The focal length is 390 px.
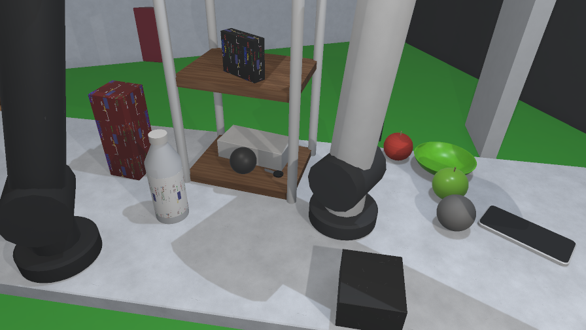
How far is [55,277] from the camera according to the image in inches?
23.39

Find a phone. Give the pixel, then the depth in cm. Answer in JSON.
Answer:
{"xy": [528, 235], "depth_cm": 70.6}

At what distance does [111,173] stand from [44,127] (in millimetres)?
343

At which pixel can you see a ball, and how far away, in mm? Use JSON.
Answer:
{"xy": [456, 213], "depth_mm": 683}

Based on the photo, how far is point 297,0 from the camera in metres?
0.561

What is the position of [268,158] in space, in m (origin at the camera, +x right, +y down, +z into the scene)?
(-0.052, -0.014, 0.827)

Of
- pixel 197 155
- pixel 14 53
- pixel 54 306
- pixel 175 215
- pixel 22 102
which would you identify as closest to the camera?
pixel 14 53

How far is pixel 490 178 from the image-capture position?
2.834 feet

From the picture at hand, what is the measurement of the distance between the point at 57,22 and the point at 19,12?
0.125 ft

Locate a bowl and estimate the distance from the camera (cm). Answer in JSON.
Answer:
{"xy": [444, 157], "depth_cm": 91.7}

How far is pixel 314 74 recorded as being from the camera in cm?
80.8

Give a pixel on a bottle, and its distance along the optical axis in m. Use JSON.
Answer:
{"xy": [165, 179], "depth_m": 0.661}

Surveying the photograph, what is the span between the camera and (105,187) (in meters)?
0.799

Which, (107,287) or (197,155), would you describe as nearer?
(107,287)

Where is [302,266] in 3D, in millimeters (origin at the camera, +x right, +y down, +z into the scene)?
(16, 167, 642)

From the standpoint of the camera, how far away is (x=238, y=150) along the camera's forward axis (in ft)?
2.612

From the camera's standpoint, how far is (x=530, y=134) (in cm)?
242.2

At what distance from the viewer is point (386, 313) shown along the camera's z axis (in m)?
0.521

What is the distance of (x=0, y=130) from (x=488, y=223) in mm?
1134

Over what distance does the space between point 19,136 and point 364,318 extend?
50.8 cm

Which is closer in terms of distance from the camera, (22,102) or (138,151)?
(22,102)
